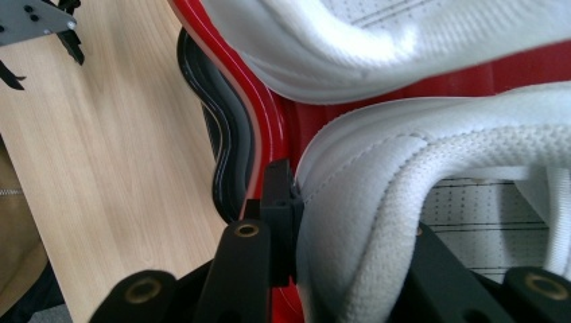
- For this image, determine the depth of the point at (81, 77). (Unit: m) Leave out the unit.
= 0.388
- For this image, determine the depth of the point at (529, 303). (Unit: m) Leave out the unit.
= 0.054
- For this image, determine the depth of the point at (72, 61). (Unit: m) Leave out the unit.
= 0.383
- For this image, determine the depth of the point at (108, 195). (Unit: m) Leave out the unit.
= 0.409
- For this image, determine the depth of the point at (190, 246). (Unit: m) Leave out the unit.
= 0.448
